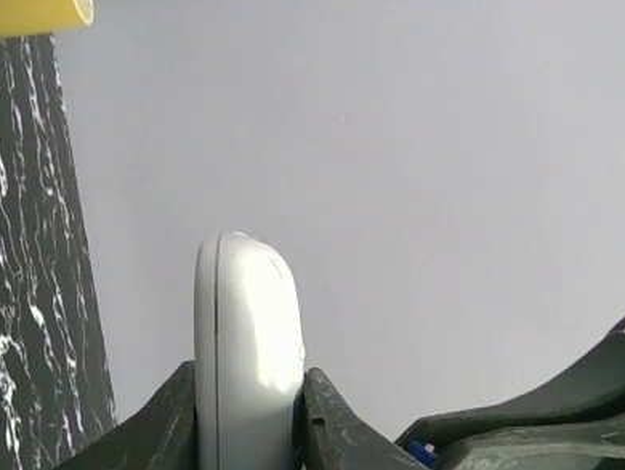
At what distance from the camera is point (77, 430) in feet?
1.818

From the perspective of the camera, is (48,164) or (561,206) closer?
(48,164)

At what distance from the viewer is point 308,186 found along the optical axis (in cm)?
79.2

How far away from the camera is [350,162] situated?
79.9 cm

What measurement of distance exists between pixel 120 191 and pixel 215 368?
0.716m

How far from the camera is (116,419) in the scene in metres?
0.680

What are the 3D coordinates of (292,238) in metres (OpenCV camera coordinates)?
(-0.026, 0.005, 0.781)

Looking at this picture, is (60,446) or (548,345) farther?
(548,345)

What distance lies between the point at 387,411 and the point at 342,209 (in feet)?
0.833

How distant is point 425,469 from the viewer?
8.4 centimetres

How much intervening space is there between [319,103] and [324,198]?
121 millimetres

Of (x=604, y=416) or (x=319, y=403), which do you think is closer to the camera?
(x=319, y=403)

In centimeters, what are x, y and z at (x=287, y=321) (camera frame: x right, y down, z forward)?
(-0.5, 1.6, 11.5)

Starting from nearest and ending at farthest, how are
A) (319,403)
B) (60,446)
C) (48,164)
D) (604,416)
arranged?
(319,403) < (604,416) < (60,446) < (48,164)

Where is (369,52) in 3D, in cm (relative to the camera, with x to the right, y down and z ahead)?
(7.0, -22.8, 82.1)

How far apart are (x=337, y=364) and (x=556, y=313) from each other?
0.893 feet

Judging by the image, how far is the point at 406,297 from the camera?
775mm

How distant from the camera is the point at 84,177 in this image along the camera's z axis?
77.8 centimetres

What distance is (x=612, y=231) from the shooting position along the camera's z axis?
0.791 m

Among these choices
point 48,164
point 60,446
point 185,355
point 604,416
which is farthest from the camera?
point 185,355

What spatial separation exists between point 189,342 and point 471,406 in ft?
1.155

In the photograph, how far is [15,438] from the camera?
1.404 feet

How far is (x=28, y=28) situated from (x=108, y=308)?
1.222ft
